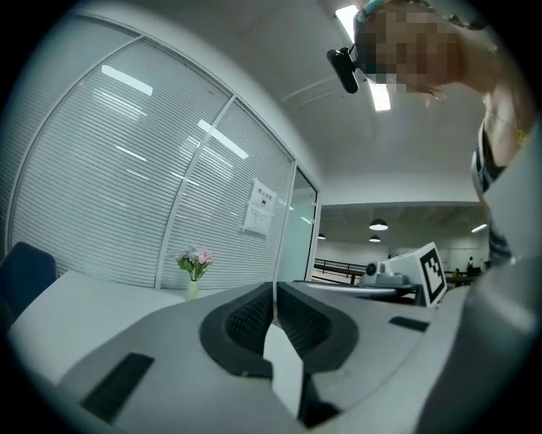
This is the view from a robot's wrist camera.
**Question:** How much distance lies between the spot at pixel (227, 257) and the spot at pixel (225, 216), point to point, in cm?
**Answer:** The distance is about 31.6 cm.

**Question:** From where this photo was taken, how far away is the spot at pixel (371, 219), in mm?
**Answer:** Maybe 4320 mm.

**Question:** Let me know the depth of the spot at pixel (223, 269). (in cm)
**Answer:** I'd estimate 90.2 cm.

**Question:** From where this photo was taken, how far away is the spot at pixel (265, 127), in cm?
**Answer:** I'd say 122.3 cm.

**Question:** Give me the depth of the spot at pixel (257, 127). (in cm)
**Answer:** About 115.6 cm.

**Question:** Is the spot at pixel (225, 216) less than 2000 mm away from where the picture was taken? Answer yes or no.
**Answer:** yes

